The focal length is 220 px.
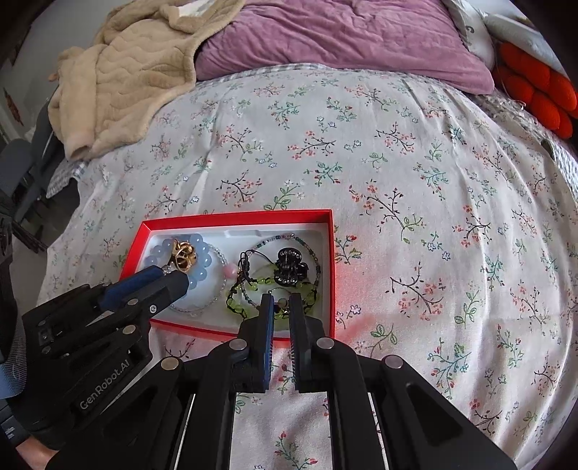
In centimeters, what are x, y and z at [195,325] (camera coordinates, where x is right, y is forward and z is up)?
(-6.5, 15.1, -6.1)

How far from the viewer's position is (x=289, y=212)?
16.6 centimetres

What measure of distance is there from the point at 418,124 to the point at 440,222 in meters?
0.16

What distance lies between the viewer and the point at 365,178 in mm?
226

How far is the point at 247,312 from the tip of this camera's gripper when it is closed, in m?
0.03

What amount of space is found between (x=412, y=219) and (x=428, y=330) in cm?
11.0

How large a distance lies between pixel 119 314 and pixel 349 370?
0.11m

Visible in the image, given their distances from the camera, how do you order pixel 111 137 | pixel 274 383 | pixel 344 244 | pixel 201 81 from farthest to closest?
pixel 201 81 > pixel 111 137 > pixel 344 244 > pixel 274 383

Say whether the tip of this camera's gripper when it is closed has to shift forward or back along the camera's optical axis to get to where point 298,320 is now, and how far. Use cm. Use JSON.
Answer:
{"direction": "back", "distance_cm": 3.4}

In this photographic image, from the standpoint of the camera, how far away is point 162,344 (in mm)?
179

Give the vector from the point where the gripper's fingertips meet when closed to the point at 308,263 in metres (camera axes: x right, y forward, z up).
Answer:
(0.018, 0.031, 0.023)

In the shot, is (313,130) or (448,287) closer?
(448,287)

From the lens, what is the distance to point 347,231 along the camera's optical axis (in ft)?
0.67

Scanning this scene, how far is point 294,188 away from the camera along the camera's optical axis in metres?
0.24

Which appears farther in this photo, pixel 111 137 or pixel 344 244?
pixel 111 137

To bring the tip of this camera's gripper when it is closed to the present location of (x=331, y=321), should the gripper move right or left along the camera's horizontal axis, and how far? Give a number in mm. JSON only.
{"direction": "right", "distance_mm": 27}

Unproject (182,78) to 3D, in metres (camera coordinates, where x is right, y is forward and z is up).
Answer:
(-0.271, 0.431, 0.449)

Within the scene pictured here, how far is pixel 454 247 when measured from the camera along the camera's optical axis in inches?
6.70

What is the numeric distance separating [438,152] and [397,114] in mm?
81

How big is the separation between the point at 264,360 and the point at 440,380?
155 millimetres

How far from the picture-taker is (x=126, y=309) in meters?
0.10

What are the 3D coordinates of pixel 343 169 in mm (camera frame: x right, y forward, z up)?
(69, 238, 85)

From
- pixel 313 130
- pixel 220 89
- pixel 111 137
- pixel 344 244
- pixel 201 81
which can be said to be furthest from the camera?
pixel 201 81

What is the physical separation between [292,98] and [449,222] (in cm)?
27.6

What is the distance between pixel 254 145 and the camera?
0.28m

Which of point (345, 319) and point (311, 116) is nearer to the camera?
point (345, 319)

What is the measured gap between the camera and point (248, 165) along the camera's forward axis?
273mm
